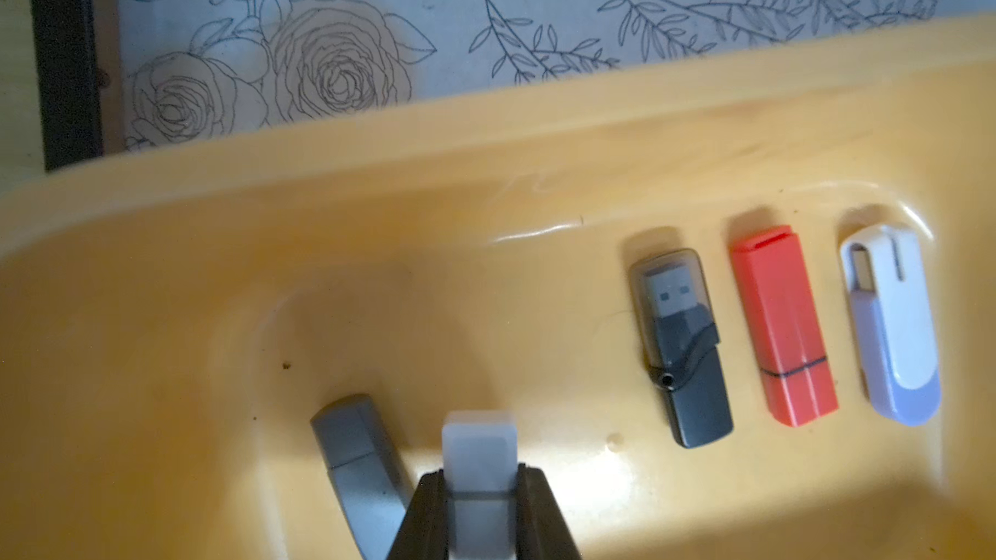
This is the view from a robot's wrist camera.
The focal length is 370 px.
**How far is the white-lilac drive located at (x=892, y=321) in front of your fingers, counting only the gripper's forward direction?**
26 millimeters

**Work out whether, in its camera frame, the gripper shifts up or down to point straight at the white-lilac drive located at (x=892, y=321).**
Up

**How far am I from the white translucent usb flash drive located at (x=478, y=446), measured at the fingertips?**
15 millimeters

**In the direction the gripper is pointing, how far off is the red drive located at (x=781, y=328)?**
24 millimeters

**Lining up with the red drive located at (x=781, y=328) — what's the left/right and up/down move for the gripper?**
Right by 87 millimeters and up by 28 millimeters

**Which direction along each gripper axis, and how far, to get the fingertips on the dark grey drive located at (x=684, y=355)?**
Right by 60 millimeters, up by 22 millimeters and forward by 21 millimeters

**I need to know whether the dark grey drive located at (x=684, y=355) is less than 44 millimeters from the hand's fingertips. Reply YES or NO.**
NO

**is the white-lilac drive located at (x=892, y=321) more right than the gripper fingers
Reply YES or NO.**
YES

